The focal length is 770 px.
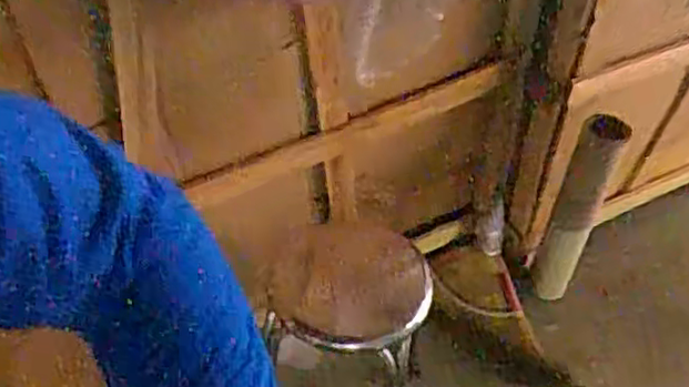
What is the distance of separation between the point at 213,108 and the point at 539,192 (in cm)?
71.1

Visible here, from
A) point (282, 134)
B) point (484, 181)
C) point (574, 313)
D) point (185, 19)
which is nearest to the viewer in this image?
point (185, 19)

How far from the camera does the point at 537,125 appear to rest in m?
1.528

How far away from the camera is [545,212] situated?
64.84 inches

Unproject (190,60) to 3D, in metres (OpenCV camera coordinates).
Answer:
(-0.260, -0.225, 1.286)

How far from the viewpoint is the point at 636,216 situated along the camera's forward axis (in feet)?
6.397

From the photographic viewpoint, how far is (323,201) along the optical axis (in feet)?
4.695

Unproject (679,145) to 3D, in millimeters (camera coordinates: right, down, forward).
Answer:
(823, -117, 1909)

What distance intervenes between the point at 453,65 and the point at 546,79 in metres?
0.206

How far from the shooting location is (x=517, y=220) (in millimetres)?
1670

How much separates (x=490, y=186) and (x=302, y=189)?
1.412 feet

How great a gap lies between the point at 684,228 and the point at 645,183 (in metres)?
0.144

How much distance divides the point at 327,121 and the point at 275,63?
0.598 ft

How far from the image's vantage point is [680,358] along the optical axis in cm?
179.5

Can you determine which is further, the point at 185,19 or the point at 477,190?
the point at 477,190

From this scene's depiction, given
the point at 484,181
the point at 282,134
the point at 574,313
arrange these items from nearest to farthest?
the point at 282,134
the point at 484,181
the point at 574,313

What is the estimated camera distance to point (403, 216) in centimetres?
165.9

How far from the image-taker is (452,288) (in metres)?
1.712

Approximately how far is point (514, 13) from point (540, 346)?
743mm

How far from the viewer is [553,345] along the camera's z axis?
1742 mm

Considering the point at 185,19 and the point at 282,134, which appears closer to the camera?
the point at 185,19

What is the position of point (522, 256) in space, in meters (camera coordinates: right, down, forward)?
(0.398, 0.142, 1.731)

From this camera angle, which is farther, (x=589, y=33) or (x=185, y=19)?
(x=589, y=33)
